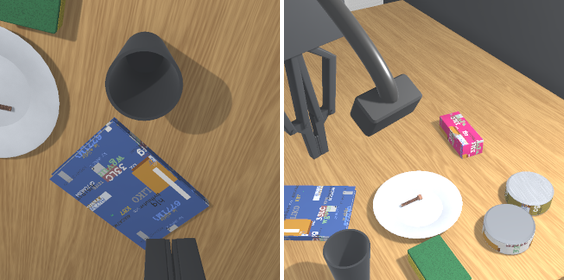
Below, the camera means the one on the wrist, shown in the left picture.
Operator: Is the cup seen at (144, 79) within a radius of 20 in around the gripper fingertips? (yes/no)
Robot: Yes
